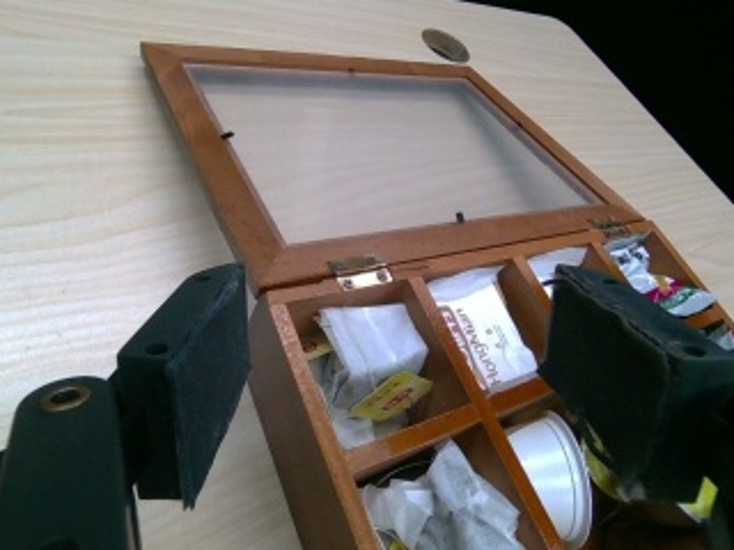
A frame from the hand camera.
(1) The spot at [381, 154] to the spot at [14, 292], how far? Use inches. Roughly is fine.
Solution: roughly 9 inches
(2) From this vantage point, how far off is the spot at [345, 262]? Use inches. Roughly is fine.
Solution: roughly 8 inches
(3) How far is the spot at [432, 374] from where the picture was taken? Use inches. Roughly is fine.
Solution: roughly 8 inches
